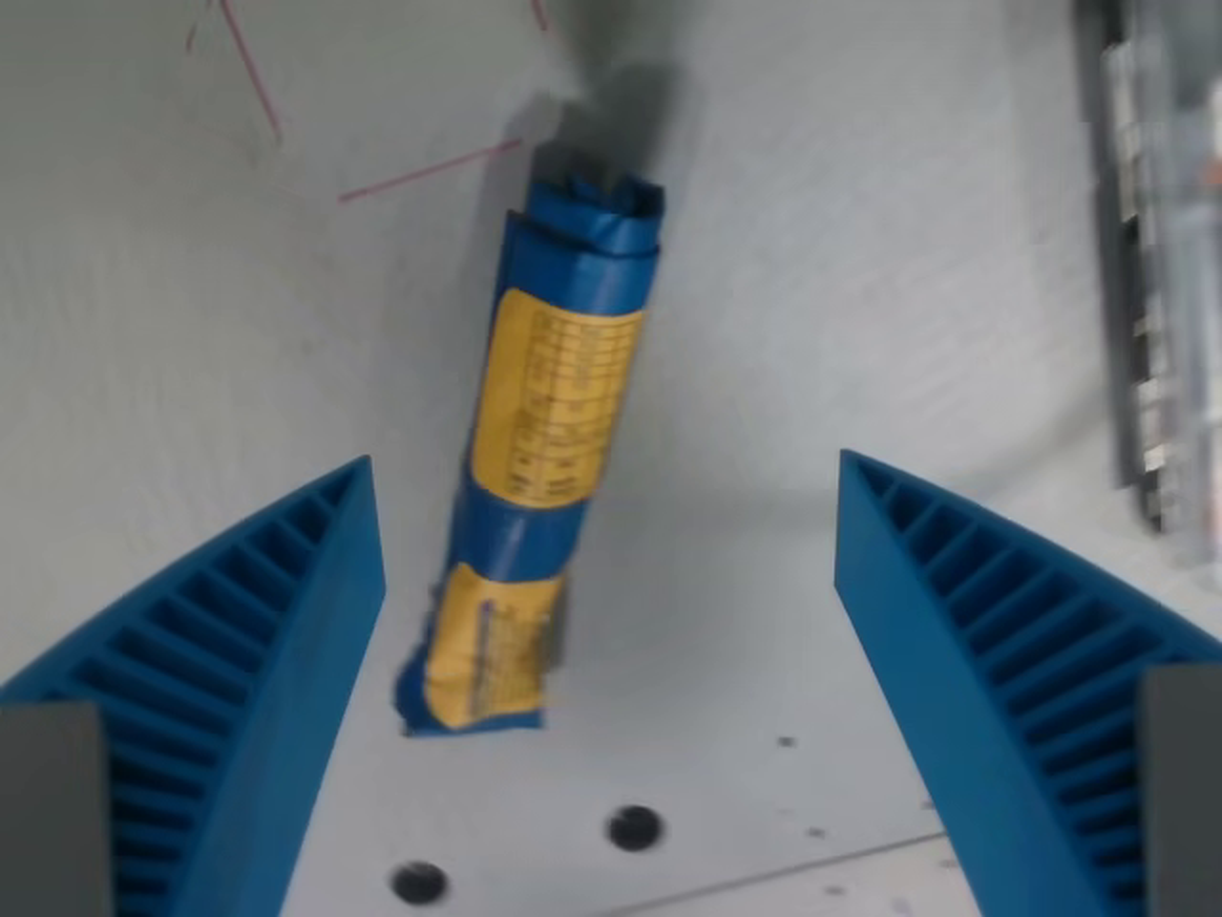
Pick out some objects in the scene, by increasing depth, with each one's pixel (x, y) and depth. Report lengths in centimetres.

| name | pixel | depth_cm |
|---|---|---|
| blue rolled plastic package | [579, 262] | 24.2 |
| clear plastic container | [1175, 46] | 24.6 |

